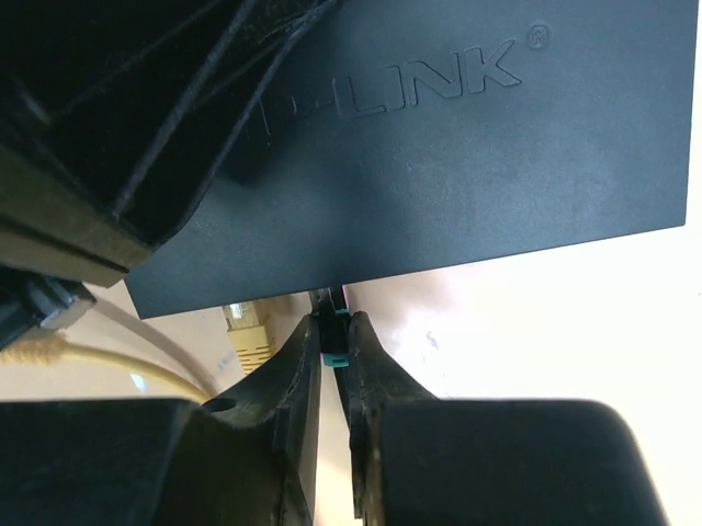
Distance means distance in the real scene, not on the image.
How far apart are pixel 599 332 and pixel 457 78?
104mm

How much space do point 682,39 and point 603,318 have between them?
0.287ft

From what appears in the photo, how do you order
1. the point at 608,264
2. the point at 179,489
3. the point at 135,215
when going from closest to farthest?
the point at 179,489 → the point at 135,215 → the point at 608,264

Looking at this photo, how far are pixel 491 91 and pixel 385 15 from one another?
2.9 cm

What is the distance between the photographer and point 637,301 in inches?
5.73

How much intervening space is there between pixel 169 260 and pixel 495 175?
8.9cm

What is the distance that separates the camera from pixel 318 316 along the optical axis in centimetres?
13.6

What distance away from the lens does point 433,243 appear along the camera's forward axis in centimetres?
11.5

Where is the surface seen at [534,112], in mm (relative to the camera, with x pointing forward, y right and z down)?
(101, 43, -36)

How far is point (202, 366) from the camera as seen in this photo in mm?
164

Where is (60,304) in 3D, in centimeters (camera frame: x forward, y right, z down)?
(6.2, -4.2, 0.5)

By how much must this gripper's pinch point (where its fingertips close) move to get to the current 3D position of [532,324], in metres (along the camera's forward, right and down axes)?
(0.001, 0.068, 0.001)

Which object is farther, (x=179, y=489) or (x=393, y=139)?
(x=393, y=139)

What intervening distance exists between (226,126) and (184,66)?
0.02 meters

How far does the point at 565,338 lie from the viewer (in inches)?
5.96

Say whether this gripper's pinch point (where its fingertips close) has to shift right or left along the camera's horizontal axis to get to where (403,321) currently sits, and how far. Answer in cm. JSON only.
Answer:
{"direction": "right", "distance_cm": 2.3}

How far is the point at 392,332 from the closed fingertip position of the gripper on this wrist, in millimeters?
20

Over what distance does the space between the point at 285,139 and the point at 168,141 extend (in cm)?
4.2

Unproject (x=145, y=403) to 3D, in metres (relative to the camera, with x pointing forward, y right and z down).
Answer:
(0.034, -0.017, 0.011)

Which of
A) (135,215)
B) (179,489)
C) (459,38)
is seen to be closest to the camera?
(179,489)

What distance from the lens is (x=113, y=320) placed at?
160 millimetres

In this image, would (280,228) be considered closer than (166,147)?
No

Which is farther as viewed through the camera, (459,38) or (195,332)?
(195,332)

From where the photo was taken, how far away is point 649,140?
103 millimetres

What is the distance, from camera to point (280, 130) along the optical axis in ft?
0.34

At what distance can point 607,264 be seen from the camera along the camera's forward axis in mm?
142

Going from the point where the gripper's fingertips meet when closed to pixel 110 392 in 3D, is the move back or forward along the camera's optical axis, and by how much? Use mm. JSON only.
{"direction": "forward", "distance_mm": 23}
